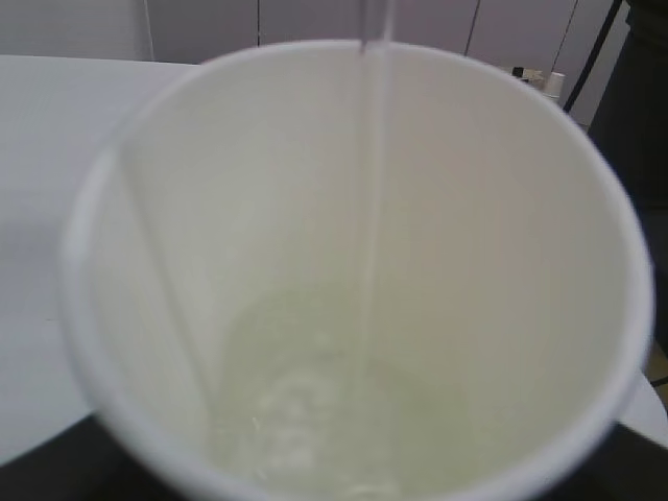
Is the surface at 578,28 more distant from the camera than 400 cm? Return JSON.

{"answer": false}

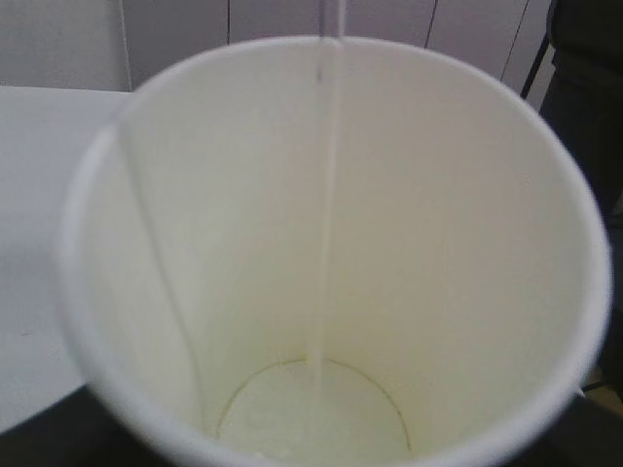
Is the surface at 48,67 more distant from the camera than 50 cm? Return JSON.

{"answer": true}

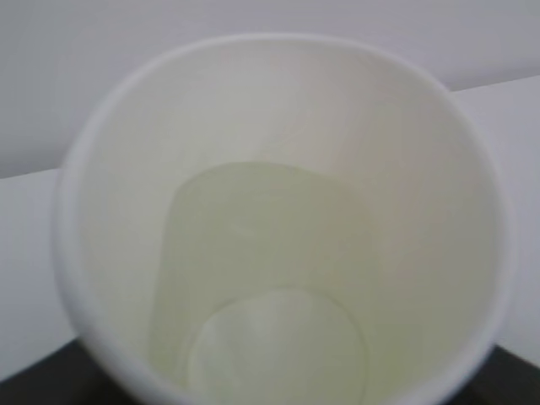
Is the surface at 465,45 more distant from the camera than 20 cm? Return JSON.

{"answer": true}

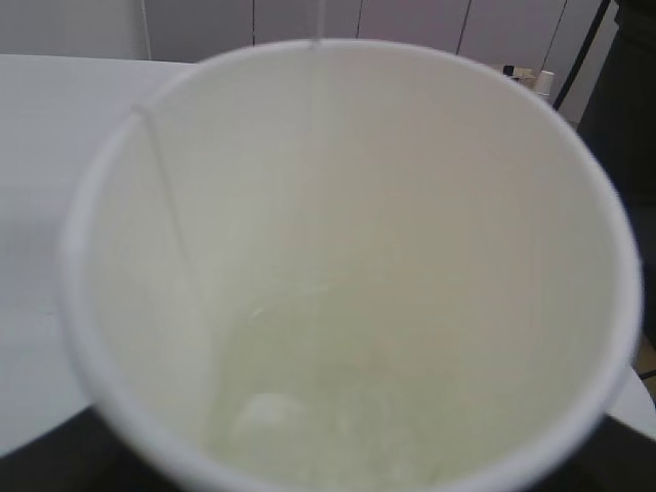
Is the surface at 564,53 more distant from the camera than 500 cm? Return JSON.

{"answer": false}

